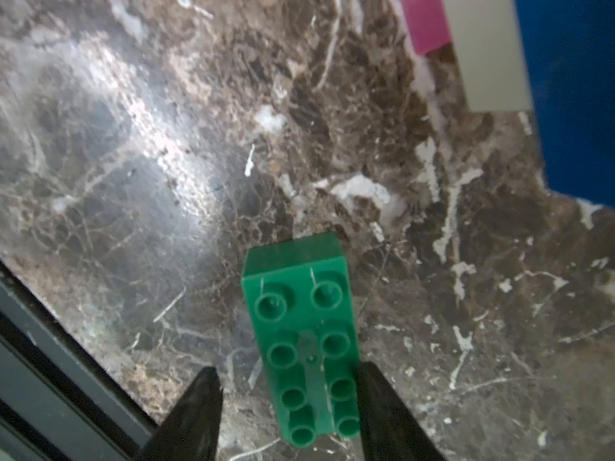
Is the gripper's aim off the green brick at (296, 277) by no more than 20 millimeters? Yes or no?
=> no
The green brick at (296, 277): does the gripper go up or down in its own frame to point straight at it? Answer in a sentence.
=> In the gripper's frame, the vertical direction toward the green brick at (296, 277) is up.
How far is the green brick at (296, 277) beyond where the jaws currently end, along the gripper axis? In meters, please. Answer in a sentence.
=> Ignoring sideways offset, the green brick at (296, 277) is ahead of the fingertips along the gripper's axis by 0.005 meters.
